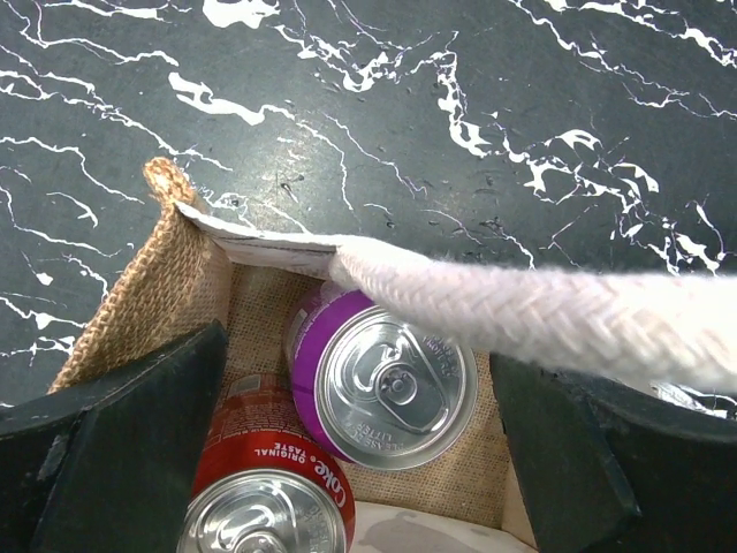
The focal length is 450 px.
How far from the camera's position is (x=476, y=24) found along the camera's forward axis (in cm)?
26.9

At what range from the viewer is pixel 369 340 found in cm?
14.4

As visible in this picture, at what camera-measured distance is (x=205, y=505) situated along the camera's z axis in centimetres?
13.1

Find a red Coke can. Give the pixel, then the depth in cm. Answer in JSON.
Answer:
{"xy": [271, 501], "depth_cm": 13.5}

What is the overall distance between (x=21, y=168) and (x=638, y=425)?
0.899ft

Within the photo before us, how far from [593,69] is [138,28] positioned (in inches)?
10.60

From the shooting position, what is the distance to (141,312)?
0.104 m

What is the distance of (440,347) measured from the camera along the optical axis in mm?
147

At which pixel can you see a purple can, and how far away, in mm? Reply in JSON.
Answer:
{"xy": [386, 381], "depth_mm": 144}

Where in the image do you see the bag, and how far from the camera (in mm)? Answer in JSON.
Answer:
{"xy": [174, 278], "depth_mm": 111}

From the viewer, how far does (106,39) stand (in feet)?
0.753

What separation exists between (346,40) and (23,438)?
0.823ft

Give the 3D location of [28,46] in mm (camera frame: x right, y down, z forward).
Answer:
(-166, -116, 223)

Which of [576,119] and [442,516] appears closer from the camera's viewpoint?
[442,516]

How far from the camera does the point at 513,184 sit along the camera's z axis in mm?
275

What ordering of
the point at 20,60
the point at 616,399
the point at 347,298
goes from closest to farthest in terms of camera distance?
the point at 616,399 < the point at 347,298 < the point at 20,60

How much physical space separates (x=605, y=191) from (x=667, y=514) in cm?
26.6

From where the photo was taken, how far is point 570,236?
0.283 meters

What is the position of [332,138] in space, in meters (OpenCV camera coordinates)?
(-0.016, -0.079, 0.253)

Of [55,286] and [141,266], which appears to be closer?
[141,266]
